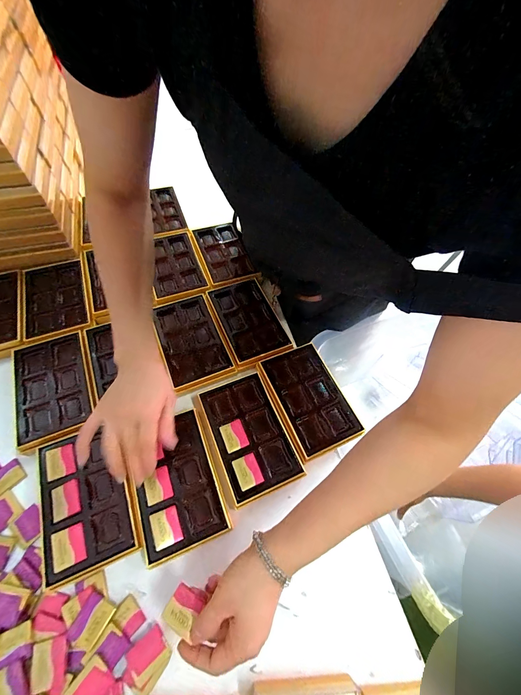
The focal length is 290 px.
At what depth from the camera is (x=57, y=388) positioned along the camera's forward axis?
0.427 metres

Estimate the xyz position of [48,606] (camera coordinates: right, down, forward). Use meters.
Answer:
(-0.241, 0.294, 0.325)

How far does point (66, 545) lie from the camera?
0.330 meters

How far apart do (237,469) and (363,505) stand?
0.170 m

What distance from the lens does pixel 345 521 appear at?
0.272 m

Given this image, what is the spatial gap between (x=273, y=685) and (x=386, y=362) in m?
0.850

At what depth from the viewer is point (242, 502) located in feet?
1.199

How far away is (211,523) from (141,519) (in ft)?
0.276

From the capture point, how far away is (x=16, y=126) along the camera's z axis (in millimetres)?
433

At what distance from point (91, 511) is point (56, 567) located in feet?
0.191

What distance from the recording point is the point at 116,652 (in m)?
0.306

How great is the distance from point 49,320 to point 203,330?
264 mm

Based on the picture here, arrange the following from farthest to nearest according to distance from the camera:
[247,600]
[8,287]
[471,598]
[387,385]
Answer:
[387,385] → [471,598] → [8,287] → [247,600]

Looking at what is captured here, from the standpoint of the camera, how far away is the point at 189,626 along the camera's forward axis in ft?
0.924

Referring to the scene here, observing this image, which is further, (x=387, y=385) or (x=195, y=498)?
(x=387, y=385)

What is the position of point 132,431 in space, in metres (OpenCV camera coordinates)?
(-0.147, 0.096, 0.328)

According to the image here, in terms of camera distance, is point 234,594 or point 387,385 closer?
point 234,594

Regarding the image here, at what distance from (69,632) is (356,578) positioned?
33.0cm

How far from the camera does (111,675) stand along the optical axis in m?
0.298

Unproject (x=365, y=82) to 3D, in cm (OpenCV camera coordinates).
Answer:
(5.4, -13.7, 14.8)

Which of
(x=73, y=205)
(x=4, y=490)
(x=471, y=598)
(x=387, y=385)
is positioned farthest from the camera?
(x=387, y=385)

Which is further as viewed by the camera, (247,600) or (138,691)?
(138,691)

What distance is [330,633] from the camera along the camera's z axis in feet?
1.100
